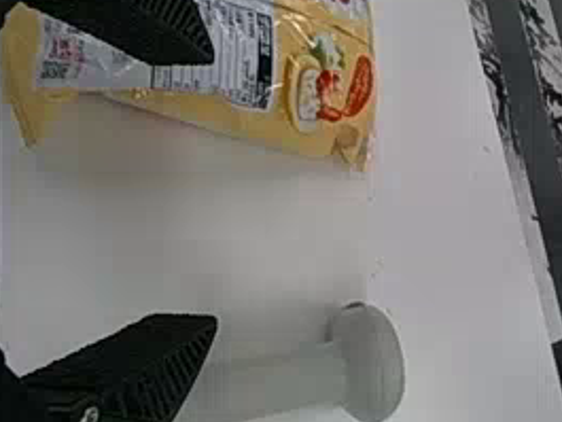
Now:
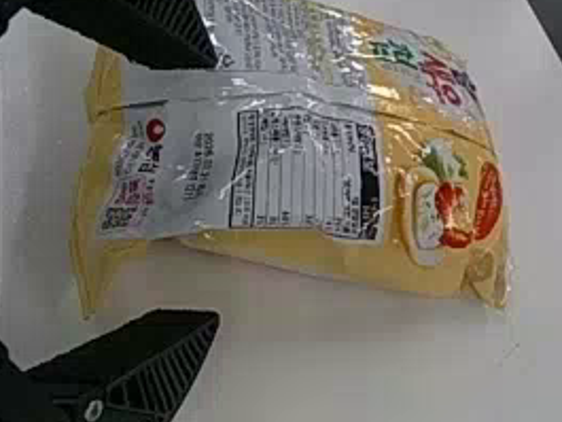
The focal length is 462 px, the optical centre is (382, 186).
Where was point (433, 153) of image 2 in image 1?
[319, 45]
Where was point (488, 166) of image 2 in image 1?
[363, 59]
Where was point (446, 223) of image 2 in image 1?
[322, 102]
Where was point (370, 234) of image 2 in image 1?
[262, 104]
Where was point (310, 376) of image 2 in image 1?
[212, 205]
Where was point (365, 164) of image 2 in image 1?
[262, 48]
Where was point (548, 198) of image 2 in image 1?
[417, 88]
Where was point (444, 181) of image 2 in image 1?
[325, 68]
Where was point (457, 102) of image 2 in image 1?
[345, 1]
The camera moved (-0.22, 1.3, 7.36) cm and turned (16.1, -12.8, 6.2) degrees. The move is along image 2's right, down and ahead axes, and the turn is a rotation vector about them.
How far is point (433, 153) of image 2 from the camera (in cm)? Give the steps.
In image 1: (319, 45)
Lens distortion: small
With the camera's turn undone = (319, 45) rotated by (-16.1, 12.8, -6.2) degrees = (416, 181)
Shift in y = 181 - 153 = 28 px
Pixels from centre = 181 - 186 = -5 px
Depth = (focal length · move down - pixels from centre · move ahead) / shift = (462 · 1.3 - (-5) · 7.36) / 28 = (600.6 - (-36.8)) / 28 = 637.4 / 28 = 22.8 cm
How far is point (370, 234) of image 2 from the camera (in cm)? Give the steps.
In image 1: (262, 104)
Lens distortion: small
With the camera's turn undone = (262, 104) rotated by (-16.1, 12.8, -6.2) degrees = (368, 243)
Shift in y = 243 - 234 = 9 px, too small to triangulate
Depth by eye ≈ 20.3 cm
